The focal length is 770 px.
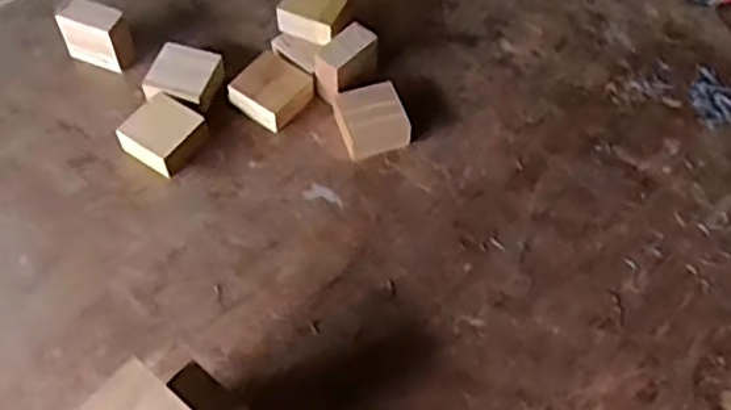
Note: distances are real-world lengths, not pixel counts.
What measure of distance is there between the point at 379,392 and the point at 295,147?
255mm

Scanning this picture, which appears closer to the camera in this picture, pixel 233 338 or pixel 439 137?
pixel 233 338

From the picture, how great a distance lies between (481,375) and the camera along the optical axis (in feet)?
2.05

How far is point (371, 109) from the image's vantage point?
73.4cm

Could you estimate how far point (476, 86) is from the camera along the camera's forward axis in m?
0.79

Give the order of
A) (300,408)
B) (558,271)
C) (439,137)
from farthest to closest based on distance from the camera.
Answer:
(439,137) > (558,271) > (300,408)

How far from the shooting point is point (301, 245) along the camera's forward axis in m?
0.69

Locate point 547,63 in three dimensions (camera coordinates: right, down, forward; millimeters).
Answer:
(191, -148, 804)

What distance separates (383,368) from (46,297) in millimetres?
294

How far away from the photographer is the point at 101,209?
702 millimetres

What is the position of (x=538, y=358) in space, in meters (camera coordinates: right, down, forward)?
(0.143, 0.127, 0.633)

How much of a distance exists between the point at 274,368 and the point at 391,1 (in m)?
0.44

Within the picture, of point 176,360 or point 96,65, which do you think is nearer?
point 176,360

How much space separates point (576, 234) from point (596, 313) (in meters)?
0.08

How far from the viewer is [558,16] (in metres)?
0.83

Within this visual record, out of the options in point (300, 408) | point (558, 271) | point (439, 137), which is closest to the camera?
point (300, 408)

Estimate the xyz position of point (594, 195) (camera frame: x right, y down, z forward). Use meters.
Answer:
(0.217, -0.009, 0.723)

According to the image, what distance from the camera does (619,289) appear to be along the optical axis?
67.0 centimetres

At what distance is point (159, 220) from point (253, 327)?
14.0 cm

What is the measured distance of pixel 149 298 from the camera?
0.66m

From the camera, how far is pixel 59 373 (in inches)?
24.50

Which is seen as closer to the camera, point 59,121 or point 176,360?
point 176,360

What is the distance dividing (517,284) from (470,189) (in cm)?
10.6
